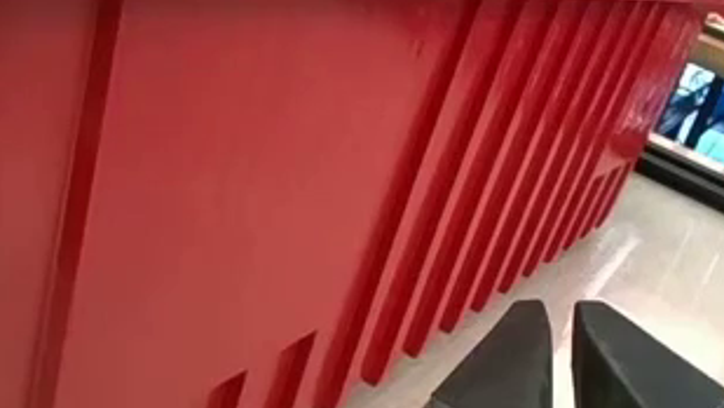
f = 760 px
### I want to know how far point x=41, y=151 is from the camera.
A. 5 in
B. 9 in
A.

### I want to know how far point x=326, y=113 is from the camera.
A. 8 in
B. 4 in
A.

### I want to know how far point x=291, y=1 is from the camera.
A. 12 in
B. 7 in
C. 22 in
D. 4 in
B.

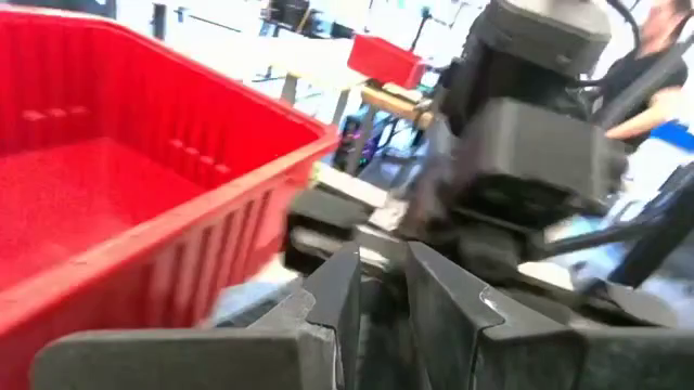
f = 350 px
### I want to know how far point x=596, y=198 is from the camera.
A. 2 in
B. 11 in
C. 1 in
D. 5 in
D.

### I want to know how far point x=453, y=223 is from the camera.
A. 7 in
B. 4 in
A.

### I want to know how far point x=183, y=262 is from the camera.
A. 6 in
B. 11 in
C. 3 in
B.

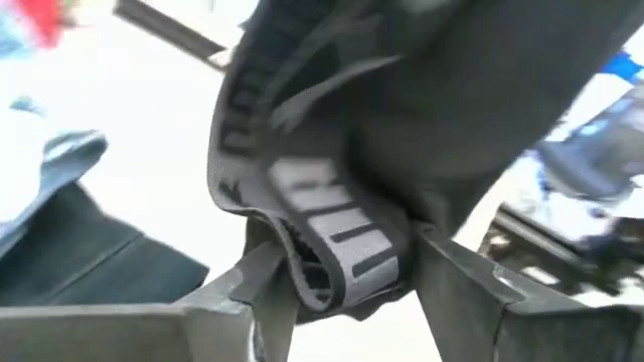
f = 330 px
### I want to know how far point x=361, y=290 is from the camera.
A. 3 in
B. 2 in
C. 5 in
A.

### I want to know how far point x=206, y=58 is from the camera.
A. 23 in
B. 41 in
A.

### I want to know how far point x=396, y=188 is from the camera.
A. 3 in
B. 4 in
B.

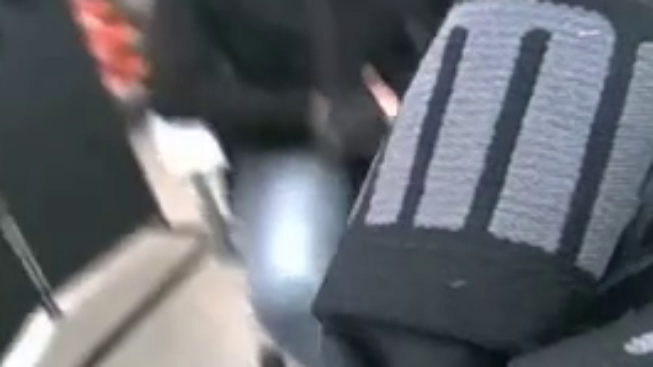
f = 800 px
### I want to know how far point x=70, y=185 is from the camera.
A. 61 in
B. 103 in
B.

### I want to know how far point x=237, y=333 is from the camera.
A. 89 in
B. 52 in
A.

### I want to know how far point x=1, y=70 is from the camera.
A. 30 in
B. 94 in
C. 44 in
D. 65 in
B.

